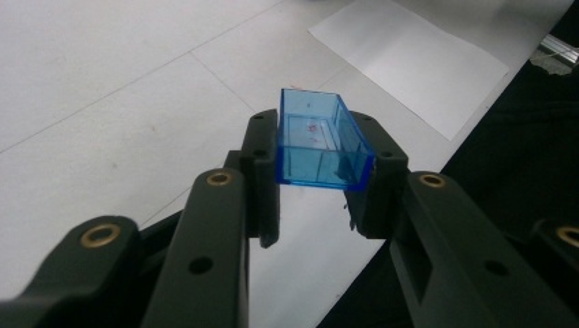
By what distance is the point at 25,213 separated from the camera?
0.531ft

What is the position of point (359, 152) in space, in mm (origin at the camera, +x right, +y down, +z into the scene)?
(22, -4, 91)

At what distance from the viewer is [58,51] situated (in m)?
0.214

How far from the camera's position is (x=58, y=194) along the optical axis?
169 millimetres

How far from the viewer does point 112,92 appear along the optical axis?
205 millimetres

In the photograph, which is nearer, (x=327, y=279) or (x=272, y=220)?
(x=272, y=220)

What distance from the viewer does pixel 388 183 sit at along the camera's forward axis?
0.089 meters

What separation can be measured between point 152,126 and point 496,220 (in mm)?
248

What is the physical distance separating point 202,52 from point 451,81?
21.0cm

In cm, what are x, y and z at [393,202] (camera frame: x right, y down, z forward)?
(3.2, 1.2, 9.1)

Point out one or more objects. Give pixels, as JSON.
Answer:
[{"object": "clear blue plastic cap", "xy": [318, 140]}]

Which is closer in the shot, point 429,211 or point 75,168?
point 429,211

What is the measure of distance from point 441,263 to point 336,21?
0.259 metres

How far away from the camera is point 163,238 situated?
76 mm

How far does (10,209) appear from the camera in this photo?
162 millimetres

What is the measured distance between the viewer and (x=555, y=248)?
62 millimetres

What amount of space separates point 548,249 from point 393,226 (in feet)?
0.119

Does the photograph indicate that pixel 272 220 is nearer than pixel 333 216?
Yes
